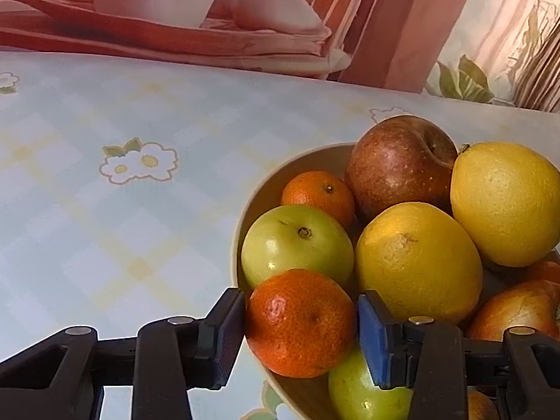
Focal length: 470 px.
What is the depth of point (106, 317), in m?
0.186
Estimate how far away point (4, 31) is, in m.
0.386
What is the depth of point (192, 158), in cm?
26.9
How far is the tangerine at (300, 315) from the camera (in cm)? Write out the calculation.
Actual size ≈ 3.6 cm
Edge pixels: (300, 269), (300, 378)
Apparent size = 378 - 269 = 109 px
Depth = focal length × actual size / apparent size = 470 × 3.6 / 109 = 15.5 cm
